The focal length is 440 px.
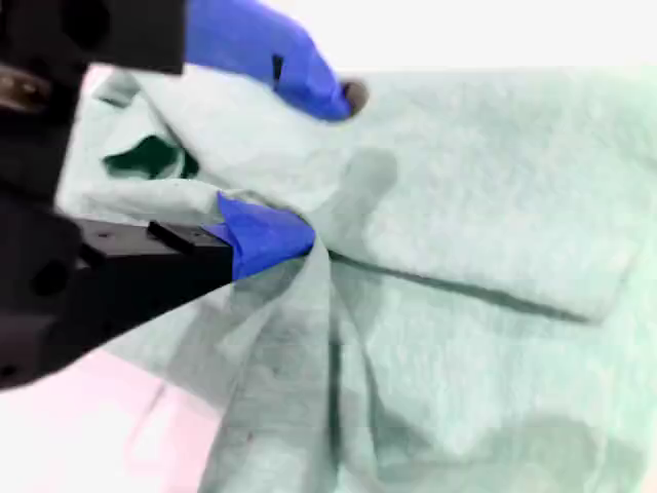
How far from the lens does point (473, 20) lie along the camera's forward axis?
154mm

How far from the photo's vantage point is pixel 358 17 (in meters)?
0.18

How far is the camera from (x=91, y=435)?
21.1cm

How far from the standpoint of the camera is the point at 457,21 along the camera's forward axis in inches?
6.17

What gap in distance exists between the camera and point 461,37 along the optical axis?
0.507 feet

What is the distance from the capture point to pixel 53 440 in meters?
0.22

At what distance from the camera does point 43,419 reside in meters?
0.23
